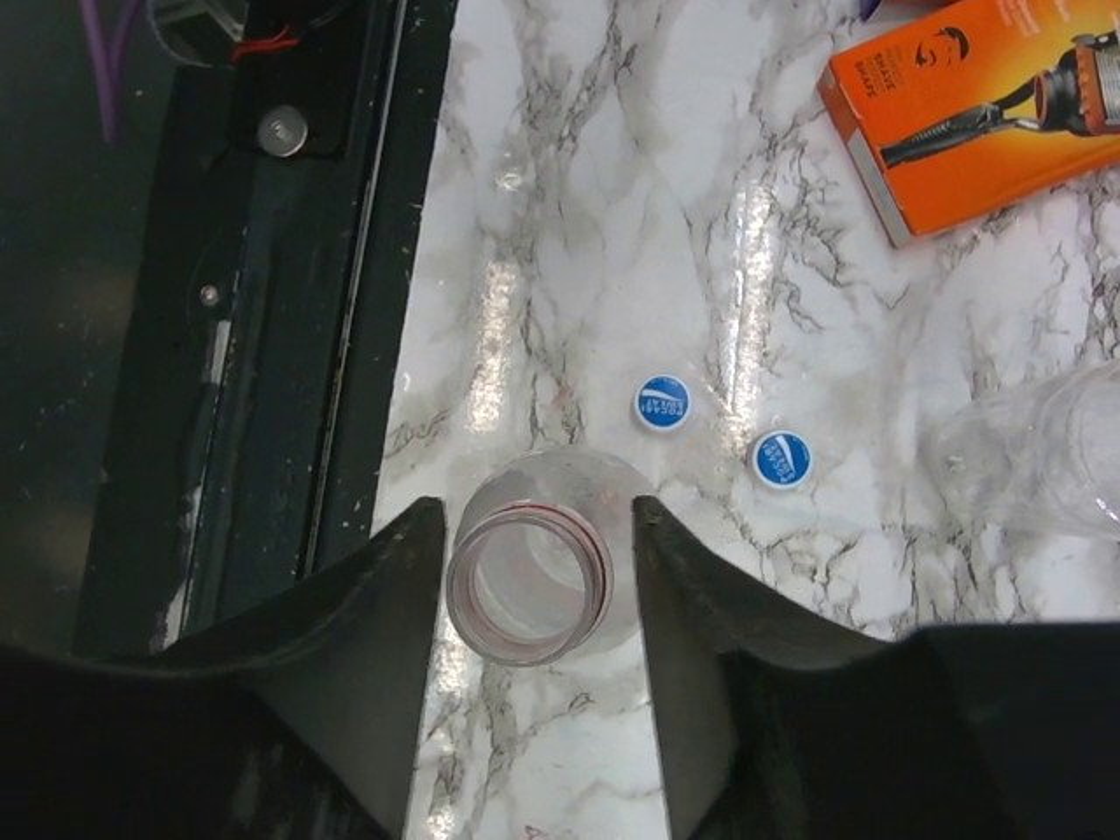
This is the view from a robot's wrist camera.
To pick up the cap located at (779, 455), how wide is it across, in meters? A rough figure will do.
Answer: about 0.03 m
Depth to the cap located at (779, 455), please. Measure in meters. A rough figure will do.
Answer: about 0.33 m
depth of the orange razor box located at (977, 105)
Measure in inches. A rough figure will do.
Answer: about 13 in
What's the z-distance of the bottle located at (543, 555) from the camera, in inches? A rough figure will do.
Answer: about 7 in
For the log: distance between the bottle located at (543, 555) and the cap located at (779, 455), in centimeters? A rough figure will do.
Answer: about 19 cm
